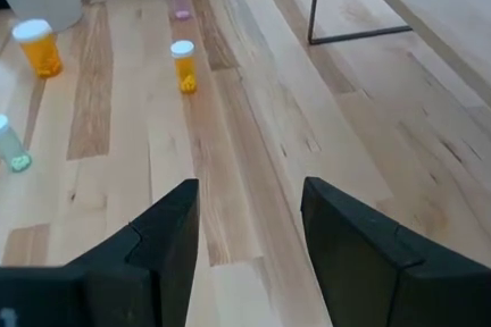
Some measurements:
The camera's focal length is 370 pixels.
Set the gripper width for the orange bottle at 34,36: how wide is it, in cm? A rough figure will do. I'd put it at 4 centimetres.
